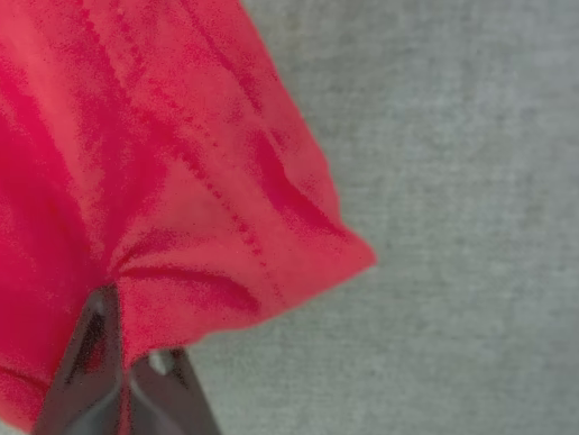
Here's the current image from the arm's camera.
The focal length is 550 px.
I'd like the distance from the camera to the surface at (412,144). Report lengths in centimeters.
About 11.7 cm.
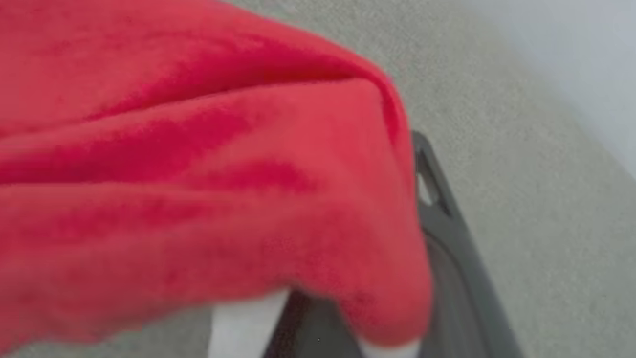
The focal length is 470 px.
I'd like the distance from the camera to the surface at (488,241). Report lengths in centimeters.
About 28.9 cm.
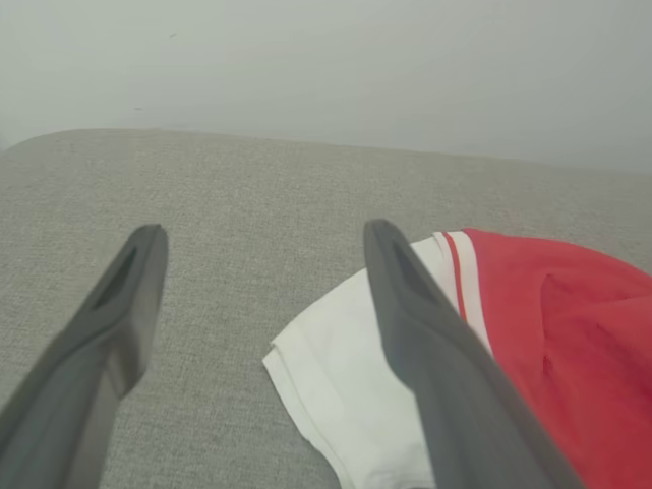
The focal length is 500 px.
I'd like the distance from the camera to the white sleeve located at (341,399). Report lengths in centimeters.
About 22.8 cm.
